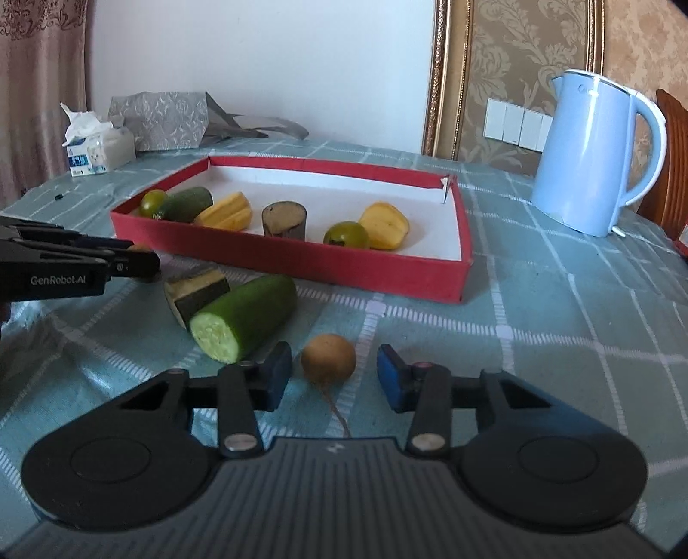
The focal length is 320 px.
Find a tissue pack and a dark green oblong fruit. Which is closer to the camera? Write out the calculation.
Tissue pack: pixel (101, 152), depth ~ 45.2 cm
Dark green oblong fruit: pixel (228, 329), depth ~ 15.1 cm
Depths: 15.1 < 45.2
Closer to the camera: dark green oblong fruit
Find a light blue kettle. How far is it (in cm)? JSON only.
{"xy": [581, 179], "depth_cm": 33.6}
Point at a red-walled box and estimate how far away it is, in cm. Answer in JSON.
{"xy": [431, 265], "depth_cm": 19.8}
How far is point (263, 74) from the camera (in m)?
0.73
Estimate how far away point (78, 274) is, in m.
0.12
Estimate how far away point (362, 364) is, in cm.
17.1
